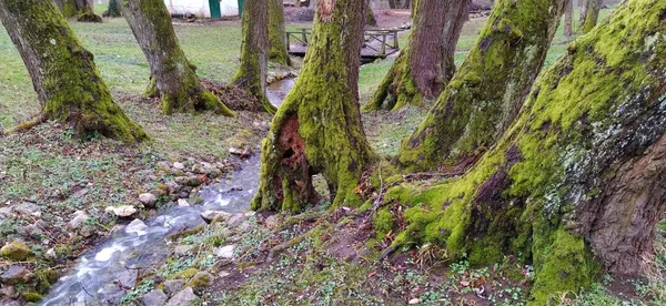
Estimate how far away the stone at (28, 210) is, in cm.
550.4
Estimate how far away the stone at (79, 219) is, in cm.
568.4
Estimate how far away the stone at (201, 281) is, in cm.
372.3
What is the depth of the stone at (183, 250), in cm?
494.5
